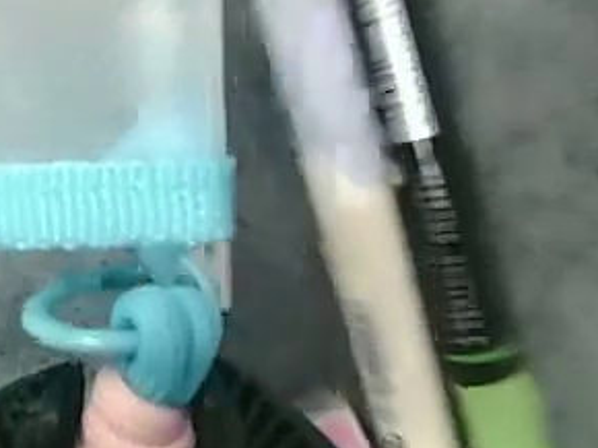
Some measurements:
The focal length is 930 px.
Looking at this photo, what's the depth of the green marker seen at (419, 162)? Give it in centimetres.
15 cm.
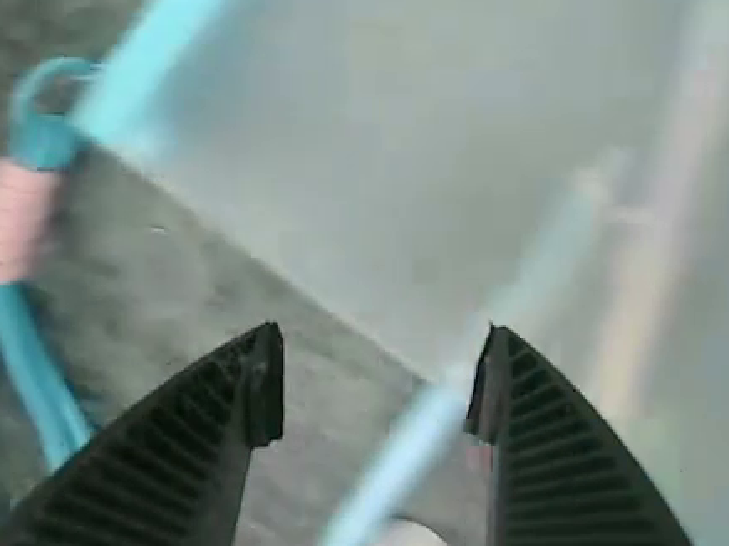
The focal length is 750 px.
Looking at this photo, what's the depth of the blue pen seen at (408, 473)? Give it in centimetres.
22 cm.
